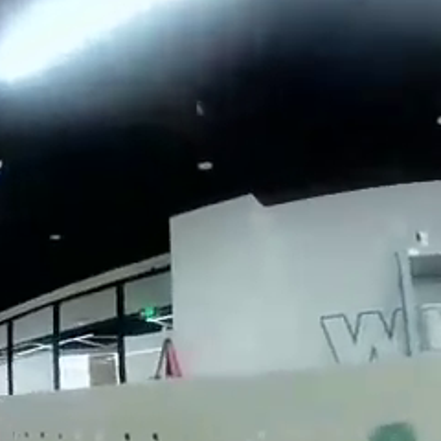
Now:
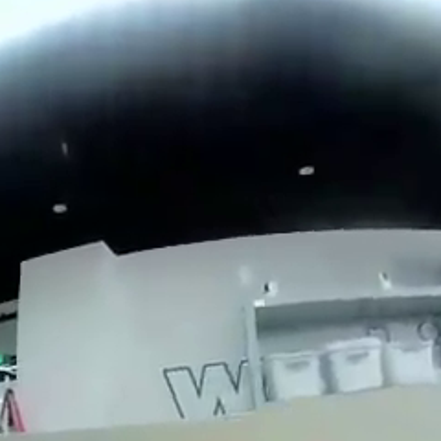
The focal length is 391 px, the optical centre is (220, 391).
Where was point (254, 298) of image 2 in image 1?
[408, 247]
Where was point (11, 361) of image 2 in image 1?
[164, 312]
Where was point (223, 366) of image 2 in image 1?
[377, 314]
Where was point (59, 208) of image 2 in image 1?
[204, 165]
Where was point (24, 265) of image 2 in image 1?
[173, 220]
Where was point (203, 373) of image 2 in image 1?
[358, 321]
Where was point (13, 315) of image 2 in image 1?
[166, 268]
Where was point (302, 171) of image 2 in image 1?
[439, 121]
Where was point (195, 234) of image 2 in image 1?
[342, 184]
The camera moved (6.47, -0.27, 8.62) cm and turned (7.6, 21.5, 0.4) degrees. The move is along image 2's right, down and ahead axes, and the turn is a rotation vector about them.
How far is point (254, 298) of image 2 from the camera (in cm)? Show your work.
Same point in image 1: (408, 247)
Lens distortion: too large to triangulate
Estimated depth ≈ 214.9 cm
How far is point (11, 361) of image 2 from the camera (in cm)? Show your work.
Same point in image 1: (164, 312)
Lens distortion: too large to triangulate
Estimated depth ≈ 342.3 cm
